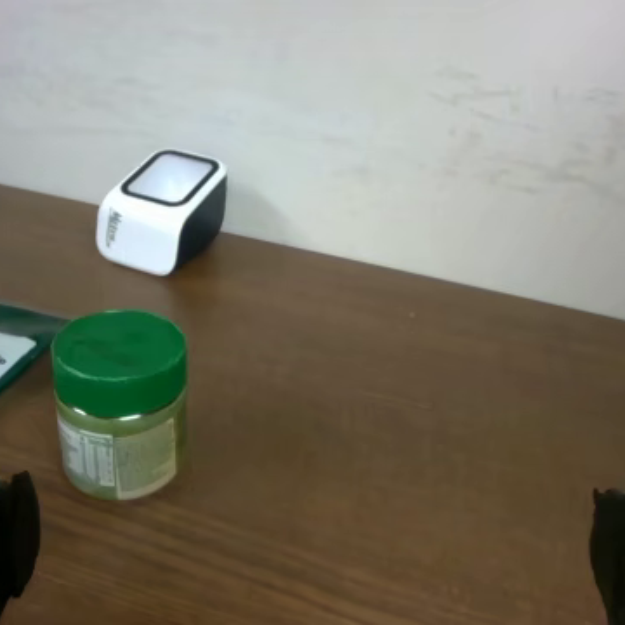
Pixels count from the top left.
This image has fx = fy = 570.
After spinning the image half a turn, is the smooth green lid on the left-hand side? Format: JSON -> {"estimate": "no"}
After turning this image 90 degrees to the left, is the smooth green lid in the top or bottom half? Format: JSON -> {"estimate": "bottom"}
